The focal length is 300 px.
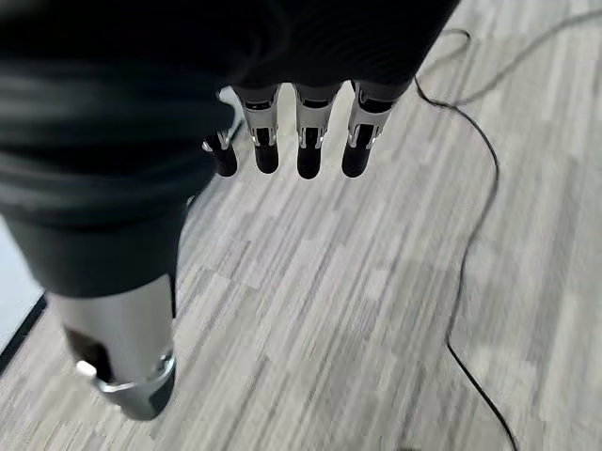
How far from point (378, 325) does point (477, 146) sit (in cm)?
50.5

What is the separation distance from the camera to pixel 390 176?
2.665 feet

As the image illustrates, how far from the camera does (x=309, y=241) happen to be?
0.84m

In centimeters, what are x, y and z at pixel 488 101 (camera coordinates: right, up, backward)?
(53.6, 35.9, -77.8)

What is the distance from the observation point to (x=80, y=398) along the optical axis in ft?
2.80

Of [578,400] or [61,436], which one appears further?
[61,436]

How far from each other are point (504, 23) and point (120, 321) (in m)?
1.24

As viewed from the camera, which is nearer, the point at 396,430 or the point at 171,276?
the point at 171,276

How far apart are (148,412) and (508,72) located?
1.07 metres

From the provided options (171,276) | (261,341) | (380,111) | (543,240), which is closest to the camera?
(171,276)

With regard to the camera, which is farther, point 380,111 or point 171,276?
point 380,111

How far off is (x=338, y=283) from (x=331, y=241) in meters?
0.12

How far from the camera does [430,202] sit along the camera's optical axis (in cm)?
72.6

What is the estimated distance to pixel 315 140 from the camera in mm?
172

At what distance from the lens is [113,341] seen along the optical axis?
2.41 inches

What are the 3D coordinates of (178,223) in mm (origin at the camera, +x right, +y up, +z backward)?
(-22, 3, -62)

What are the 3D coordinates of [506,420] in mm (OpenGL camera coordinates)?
(374, -305, -495)

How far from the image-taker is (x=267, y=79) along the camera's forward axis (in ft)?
0.25

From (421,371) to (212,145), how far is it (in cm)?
61.4

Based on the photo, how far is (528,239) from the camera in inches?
23.40

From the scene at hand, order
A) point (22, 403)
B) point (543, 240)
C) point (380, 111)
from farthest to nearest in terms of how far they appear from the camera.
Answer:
point (22, 403), point (543, 240), point (380, 111)

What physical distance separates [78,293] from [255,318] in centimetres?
80.3

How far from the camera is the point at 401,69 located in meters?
0.08
